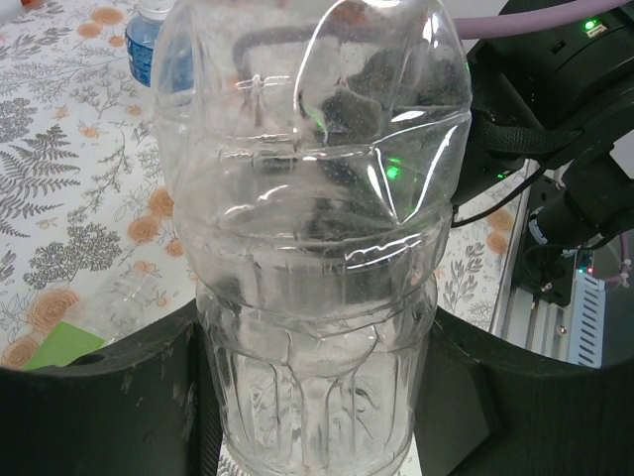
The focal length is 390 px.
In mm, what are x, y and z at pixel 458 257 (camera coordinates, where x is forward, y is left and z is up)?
(462, -173, -22)

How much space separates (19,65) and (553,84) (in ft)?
1.857

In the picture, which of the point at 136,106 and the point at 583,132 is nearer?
the point at 583,132

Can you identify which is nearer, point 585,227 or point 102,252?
point 102,252

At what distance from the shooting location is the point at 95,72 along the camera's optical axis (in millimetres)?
486

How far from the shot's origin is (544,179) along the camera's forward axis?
55.1 centimetres

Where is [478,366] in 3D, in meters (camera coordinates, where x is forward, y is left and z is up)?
(0.068, -0.029, -0.022)

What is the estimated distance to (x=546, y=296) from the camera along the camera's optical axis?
0.453m

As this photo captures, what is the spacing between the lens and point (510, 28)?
5.82 inches

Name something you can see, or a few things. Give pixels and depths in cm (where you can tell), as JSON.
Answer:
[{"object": "clear unlabelled bottle", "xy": [317, 228]}, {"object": "blue-labelled bottle", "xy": [141, 58], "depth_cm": 36.9}, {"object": "green label", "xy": [65, 344], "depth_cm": 27.6}]

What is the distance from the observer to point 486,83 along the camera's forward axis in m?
0.204

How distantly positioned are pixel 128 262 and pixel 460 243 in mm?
373

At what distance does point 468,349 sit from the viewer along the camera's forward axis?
0.079 m

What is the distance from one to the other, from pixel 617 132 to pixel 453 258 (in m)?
0.288

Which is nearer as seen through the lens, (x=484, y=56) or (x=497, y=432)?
(x=497, y=432)

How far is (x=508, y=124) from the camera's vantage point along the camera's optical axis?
19.0cm

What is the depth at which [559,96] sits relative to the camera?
18.0cm

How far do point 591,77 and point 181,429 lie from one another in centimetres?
20.7
